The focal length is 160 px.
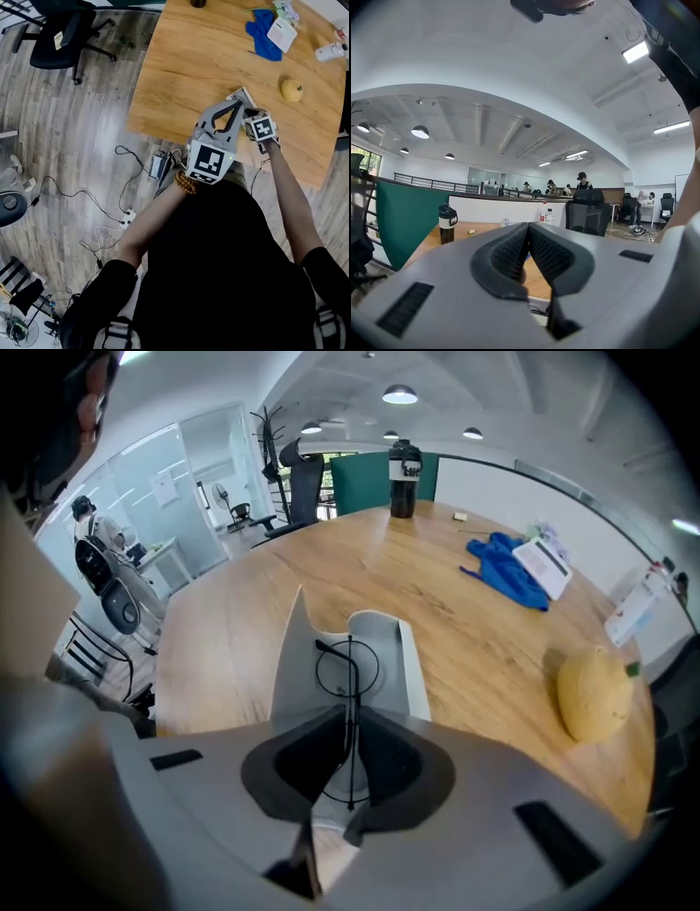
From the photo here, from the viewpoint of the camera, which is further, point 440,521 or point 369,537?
point 440,521

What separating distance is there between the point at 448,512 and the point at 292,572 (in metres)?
0.60

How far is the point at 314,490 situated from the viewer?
2.837 feet

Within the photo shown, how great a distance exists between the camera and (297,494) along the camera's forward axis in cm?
97.5

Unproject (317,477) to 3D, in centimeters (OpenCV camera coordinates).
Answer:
(-21.3, -92.6, 80.0)

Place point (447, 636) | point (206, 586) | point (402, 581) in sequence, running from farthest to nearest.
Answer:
point (206, 586) > point (402, 581) > point (447, 636)

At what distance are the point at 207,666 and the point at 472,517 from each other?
2.632 ft

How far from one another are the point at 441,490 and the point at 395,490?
15.80 inches

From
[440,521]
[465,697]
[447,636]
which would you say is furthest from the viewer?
[440,521]

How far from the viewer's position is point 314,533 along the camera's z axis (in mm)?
369

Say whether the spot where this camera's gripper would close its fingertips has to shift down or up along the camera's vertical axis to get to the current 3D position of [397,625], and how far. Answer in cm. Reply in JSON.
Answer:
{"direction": "up", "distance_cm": 5.4}

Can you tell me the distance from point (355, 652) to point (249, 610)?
16.2 cm

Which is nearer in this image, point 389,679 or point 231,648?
point 389,679

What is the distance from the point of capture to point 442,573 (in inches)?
8.99

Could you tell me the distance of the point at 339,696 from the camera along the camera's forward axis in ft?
0.45

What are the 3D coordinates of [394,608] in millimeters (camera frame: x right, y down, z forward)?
(49, -22, 188)

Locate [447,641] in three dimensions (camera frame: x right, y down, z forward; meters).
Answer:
(0.097, 0.014, 0.154)

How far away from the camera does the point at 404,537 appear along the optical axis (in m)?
0.32

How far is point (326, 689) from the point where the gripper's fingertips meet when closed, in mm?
35

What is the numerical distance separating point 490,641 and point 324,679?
17.5 cm

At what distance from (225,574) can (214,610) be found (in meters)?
0.12

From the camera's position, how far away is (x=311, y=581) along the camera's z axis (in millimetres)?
234

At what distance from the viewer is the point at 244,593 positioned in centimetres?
23.3

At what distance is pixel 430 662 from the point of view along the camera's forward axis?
0.14 m

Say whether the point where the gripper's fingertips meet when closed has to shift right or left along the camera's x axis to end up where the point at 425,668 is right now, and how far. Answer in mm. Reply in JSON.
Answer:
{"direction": "right", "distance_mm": 72}

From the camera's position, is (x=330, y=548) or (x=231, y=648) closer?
(x=231, y=648)

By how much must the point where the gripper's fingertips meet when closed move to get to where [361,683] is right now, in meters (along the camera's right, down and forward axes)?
(0.015, -0.005, 0.030)
